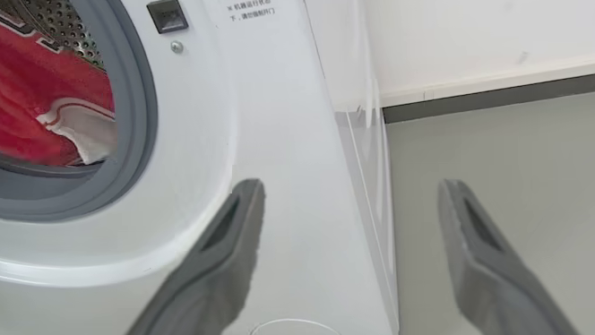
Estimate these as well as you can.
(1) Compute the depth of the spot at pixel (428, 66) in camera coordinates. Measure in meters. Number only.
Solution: 0.911
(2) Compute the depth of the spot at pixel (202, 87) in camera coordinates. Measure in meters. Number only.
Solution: 0.349
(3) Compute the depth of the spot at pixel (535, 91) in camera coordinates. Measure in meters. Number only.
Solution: 0.893
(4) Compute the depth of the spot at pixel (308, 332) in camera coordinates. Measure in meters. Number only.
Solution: 0.510
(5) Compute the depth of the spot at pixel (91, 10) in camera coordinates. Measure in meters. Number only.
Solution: 0.319
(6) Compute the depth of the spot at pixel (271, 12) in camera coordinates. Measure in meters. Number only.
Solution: 0.285
